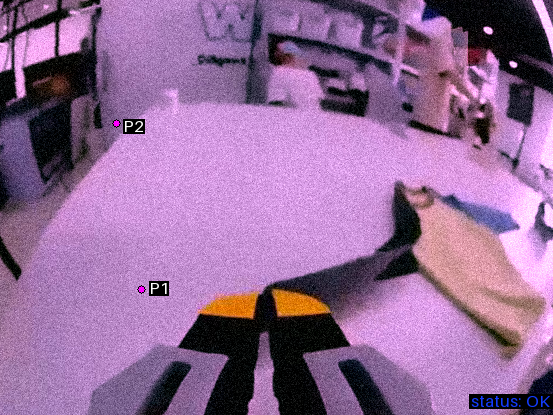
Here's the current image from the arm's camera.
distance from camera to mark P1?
approximately 0.21 meters

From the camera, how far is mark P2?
approximately 2.07 meters

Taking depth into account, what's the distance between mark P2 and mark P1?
approximately 2.69 meters

